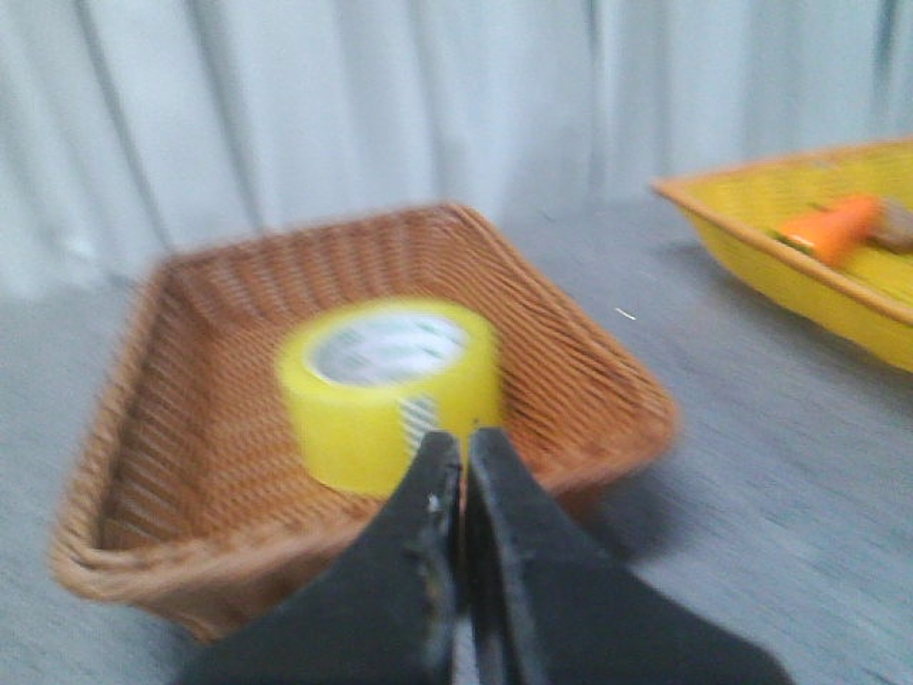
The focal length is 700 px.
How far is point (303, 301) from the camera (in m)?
0.53
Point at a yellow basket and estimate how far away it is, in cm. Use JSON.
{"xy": [860, 300], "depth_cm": 36.3}
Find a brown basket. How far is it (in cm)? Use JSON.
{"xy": [194, 517], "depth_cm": 33.4}
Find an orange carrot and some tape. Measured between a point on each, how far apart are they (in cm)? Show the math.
Orange carrot: pixel (825, 234), depth ≈ 49.4 cm
Tape: pixel (350, 393), depth ≈ 32.6 cm
Offset across the image ≈ 31.9 cm
Depth offset = 49.4 − 32.6 = 16.8 cm
Distance = √(offset across the image² + depth offset²) = √(31.9² + 16.8²) = 36.1 cm
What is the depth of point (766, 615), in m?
0.27
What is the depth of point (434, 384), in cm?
32.3
